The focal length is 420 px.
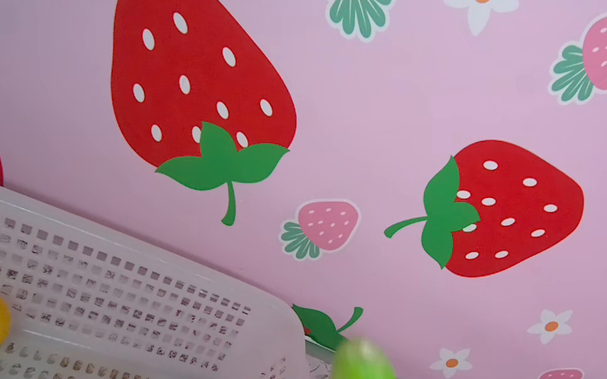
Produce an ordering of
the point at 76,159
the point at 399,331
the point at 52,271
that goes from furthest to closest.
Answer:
1. the point at 399,331
2. the point at 76,159
3. the point at 52,271

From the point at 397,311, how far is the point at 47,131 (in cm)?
42.2

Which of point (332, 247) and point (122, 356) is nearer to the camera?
point (122, 356)

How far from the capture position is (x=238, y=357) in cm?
41.6

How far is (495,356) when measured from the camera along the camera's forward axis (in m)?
0.556

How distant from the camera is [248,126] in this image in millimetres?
442

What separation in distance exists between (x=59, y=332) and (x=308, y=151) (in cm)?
26.8

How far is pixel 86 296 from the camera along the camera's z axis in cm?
39.0

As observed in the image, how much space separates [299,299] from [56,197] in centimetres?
28.1

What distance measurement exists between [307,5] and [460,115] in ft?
0.559

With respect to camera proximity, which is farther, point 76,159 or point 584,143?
point 76,159

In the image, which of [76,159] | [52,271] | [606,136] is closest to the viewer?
[52,271]

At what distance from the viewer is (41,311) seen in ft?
1.261

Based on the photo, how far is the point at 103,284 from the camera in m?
0.387

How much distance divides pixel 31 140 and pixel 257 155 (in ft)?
0.705

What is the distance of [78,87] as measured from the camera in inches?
17.38

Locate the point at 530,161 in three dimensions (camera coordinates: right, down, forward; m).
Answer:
(0.242, -0.028, 0.421)

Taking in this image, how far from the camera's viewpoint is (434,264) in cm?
49.3

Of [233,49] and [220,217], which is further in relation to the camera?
[220,217]

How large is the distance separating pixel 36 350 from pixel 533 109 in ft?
1.612

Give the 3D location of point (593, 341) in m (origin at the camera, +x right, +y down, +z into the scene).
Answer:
(0.420, 0.205, 0.526)

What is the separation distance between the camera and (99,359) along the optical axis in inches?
15.53

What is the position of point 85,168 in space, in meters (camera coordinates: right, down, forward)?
(-0.215, -0.015, 0.478)
